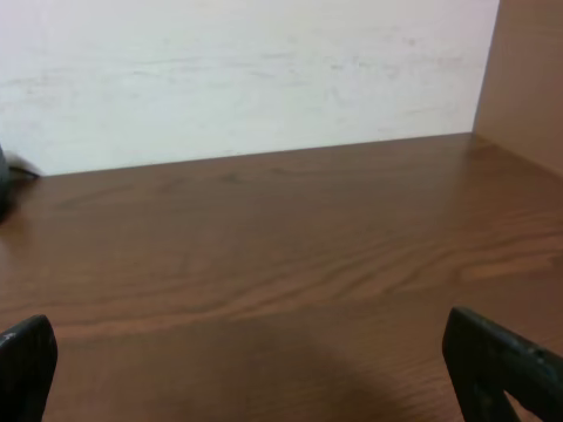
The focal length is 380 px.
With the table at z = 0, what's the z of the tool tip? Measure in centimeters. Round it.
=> about 17 cm
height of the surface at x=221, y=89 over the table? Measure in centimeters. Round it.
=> about 11 cm
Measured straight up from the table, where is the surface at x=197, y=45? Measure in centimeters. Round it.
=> about 17 cm
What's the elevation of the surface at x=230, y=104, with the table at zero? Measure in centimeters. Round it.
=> about 9 cm
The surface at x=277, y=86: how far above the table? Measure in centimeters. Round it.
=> about 11 cm
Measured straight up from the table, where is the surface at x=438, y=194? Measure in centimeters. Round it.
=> about 0 cm
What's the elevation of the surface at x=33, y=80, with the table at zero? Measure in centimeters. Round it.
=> about 14 cm
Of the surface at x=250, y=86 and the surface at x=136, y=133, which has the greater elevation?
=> the surface at x=250, y=86
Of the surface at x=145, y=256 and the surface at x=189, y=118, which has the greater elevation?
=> the surface at x=189, y=118
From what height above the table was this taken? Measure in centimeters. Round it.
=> about 24 cm
